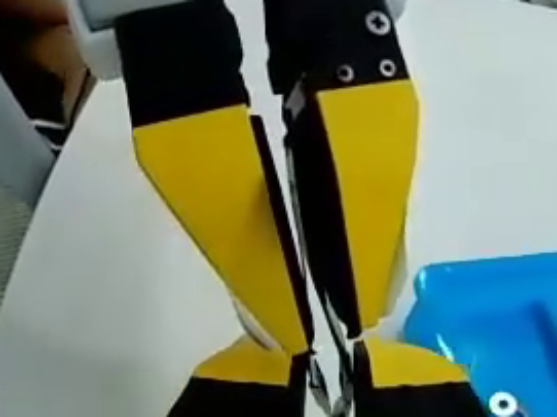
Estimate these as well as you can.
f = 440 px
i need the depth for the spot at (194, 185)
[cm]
7.5cm
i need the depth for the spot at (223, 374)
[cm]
9.0cm
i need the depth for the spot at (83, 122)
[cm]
35.7cm
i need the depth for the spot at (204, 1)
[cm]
7.5cm
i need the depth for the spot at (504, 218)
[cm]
31.2cm
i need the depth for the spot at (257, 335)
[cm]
8.9cm
